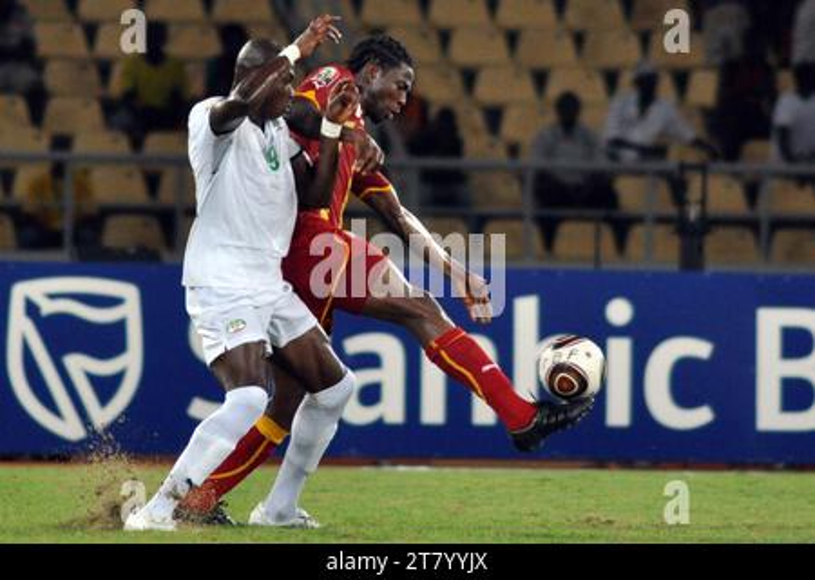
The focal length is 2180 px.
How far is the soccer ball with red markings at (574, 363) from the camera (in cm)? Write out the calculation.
Edge pixels: (536, 367), (604, 367)
True size ≈ 30.4 cm
Apparent size = 604 - 536 = 68 px
Depth = focal length · true size / apparent size = 2180 · 30.4 / 68 = 974.6 cm
